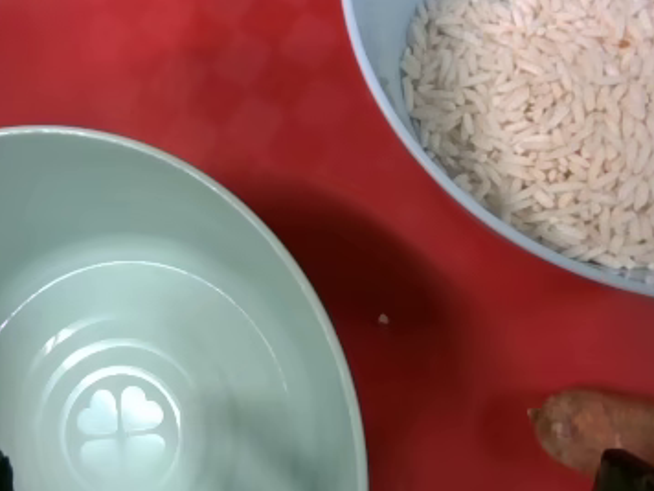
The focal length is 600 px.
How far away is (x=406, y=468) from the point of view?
0.438 ft

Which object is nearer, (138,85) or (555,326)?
(555,326)

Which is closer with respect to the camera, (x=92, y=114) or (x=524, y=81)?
(x=524, y=81)

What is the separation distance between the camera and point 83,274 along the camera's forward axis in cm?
13.9

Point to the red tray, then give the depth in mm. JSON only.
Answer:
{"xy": [360, 214], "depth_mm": 144}

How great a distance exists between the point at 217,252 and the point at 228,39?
0.209 feet

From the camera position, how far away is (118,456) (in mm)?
139

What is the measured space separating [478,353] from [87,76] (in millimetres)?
123

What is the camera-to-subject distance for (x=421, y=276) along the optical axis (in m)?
0.14

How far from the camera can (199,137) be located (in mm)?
152

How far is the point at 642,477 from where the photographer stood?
8.3 centimetres

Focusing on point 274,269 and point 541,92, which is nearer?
point 274,269

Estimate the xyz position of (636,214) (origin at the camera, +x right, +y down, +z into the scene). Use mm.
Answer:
(61, -6, 119)

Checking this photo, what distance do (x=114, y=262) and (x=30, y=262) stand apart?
0.73 inches

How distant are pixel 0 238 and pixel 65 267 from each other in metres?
0.02

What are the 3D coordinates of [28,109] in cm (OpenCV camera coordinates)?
(-8.0, -3.7, 15.9)

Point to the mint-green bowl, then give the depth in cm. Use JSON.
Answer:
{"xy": [87, 361], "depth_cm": 14.2}

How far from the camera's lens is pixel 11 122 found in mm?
158

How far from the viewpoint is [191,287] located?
0.453 feet
